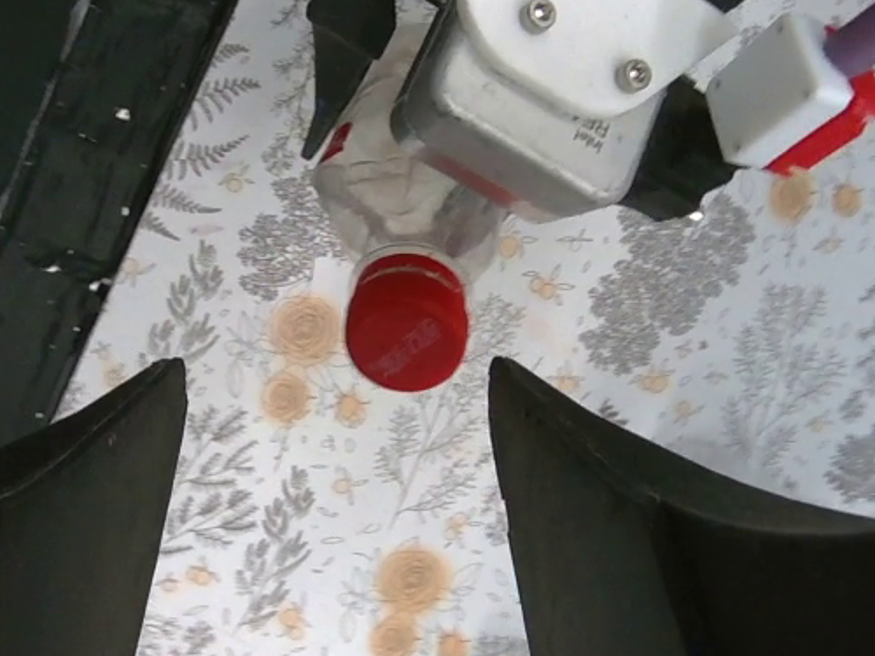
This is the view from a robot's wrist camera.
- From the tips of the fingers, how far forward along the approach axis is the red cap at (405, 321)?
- Close to 0.014 meters.
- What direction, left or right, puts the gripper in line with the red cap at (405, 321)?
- The answer is right.
